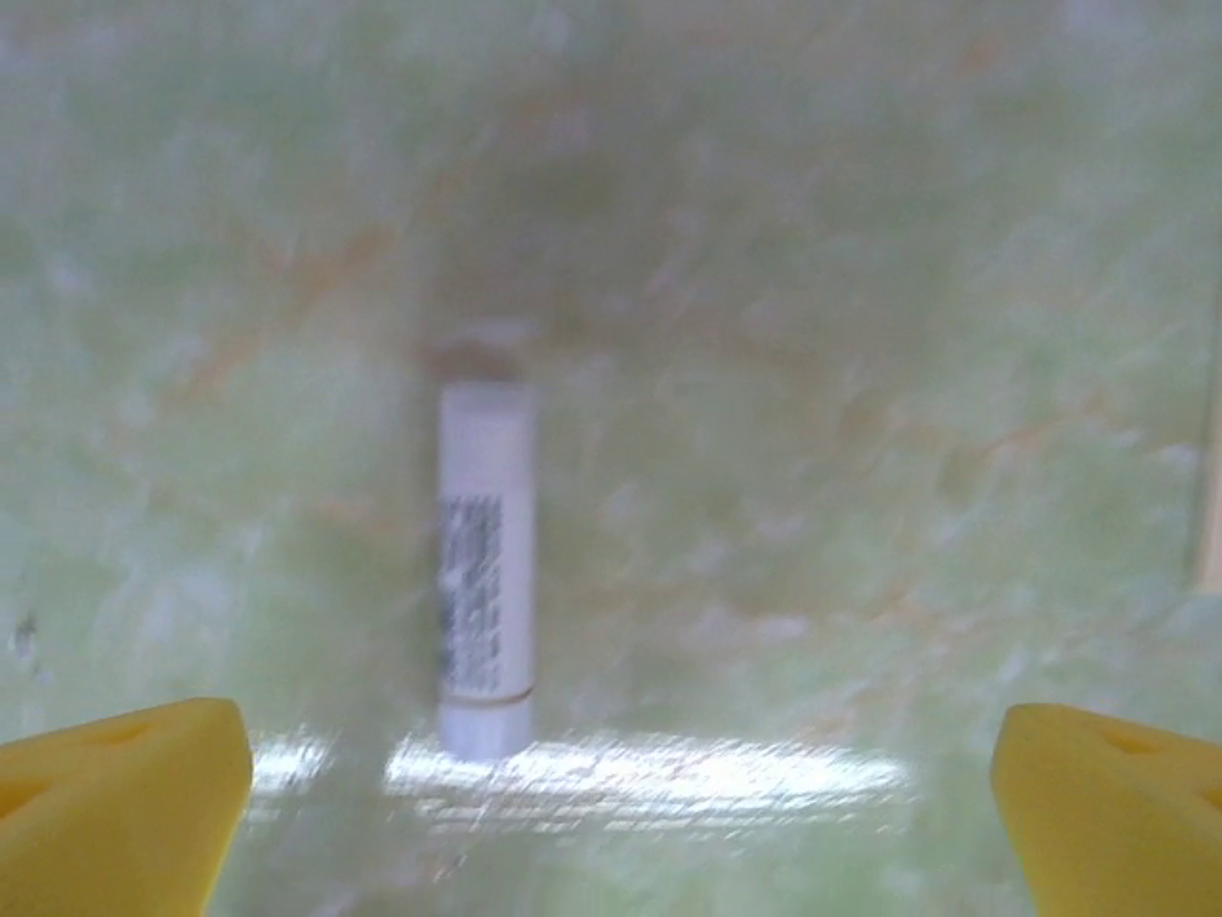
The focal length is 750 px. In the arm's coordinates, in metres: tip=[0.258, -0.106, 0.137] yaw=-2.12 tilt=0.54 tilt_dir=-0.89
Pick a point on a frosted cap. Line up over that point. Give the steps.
Frosted cap: at (478, 734)
Spot straight below the gripper: (542, 565)
Offset right in the image ≈ -0.016 m
Offset up in the image ≈ -0.044 m
Image right, in the arm's axes = (cos(yaw), sin(yaw)) = (cos(-2.12), sin(-2.12)) = (-0.522, -0.853)
Image up, in the arm's axes = (-sin(yaw), cos(yaw)) = (0.853, -0.522)
Move = offset right × image right + offset up × image up = -0.016 × (-0.522, -0.853) + (-0.044) × (0.853, -0.522) = (-0.029, 0.037) m
Target = tip + move = (0.258, -0.106) + (-0.029, 0.037) = (0.229, -0.069) m
Distance to move = √((-0.029)² + 0.037²) = 0.047 m
Already lined up (within 0.02 m)? 0.047 ≥ 0.02, so no
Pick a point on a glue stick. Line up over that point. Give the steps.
Glue stick: at (485, 577)
Spot straight below the gripper: (542, 565)
Offset right in the image ≈ -0.015 m
Offset up in the image ≈ -0.002 m
Image right, in the arm's axes = (cos(yaw), sin(yaw)) = (cos(-2.12), sin(-2.12)) = (-0.522, -0.853)
Image up, in the arm's axes = (-sin(yaw), cos(yaw)) = (0.853, -0.522)
Move = offset right × image right + offset up × image up = -0.015 × (-0.522, -0.853) + (-0.002) × (0.853, -0.522) = (0.006, 0.014) m
Target = tip + move = (0.258, -0.106) + (0.006, 0.014) = (0.264, -0.092) m
Distance to move = √(0.006² + 0.014²) = 0.015 m
Already lined up (within 0.02 m)? 0.015 < 0.02, so yes
